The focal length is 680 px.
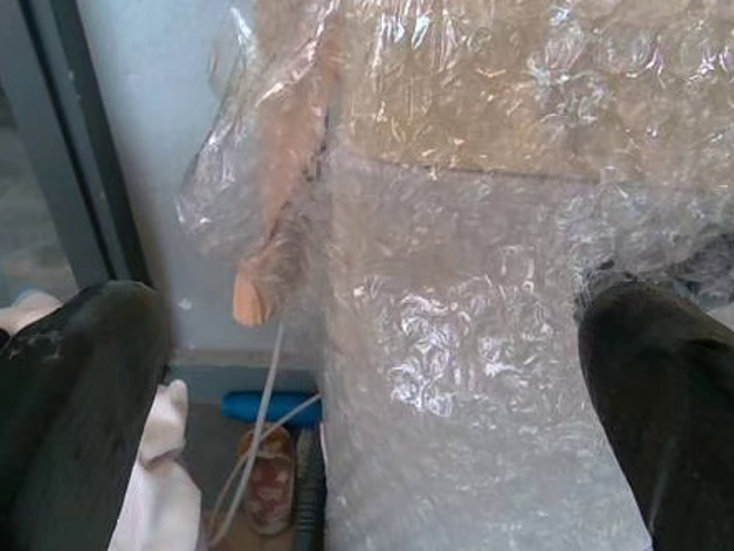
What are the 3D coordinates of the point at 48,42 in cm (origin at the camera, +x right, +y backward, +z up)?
(-32.2, -66.5, 23.6)

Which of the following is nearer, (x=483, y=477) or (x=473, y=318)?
(x=473, y=318)

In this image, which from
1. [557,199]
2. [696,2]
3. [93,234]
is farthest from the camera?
[93,234]

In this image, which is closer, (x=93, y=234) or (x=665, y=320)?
(x=665, y=320)

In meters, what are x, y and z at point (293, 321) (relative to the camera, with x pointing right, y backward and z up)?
(-0.025, -0.230, -0.016)

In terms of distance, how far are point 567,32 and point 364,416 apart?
12.6cm

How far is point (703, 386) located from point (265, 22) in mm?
133

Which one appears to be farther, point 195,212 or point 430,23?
point 195,212

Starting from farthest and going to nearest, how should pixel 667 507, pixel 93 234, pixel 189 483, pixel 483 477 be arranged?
pixel 93 234 > pixel 189 483 > pixel 483 477 > pixel 667 507

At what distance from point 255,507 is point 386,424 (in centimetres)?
77.4

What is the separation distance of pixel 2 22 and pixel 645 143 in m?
0.69

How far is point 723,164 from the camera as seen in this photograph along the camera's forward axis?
0.430 ft

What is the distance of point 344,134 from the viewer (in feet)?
0.49

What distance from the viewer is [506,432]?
0.585ft

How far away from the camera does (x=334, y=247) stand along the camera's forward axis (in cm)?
17.5

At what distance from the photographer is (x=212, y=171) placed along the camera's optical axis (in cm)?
17.3

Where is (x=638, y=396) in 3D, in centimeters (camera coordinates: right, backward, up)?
(3.5, -8.7, -1.5)

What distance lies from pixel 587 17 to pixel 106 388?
10.3 centimetres

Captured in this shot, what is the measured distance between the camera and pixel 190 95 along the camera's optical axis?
0.76 m

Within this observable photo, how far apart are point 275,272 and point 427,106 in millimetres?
83

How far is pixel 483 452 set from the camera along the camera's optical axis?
0.605 feet

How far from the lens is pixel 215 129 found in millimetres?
172

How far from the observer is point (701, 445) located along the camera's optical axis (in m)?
0.07
